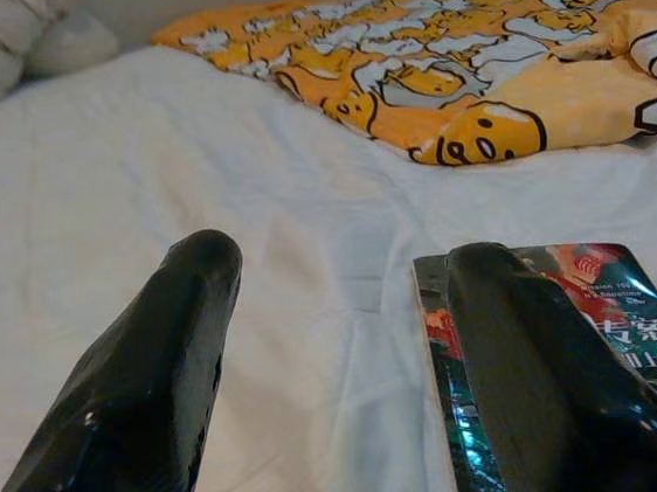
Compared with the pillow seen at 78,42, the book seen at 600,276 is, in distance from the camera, closer.
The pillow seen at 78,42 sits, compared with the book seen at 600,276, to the left in the photo.
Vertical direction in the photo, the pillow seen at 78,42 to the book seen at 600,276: down.
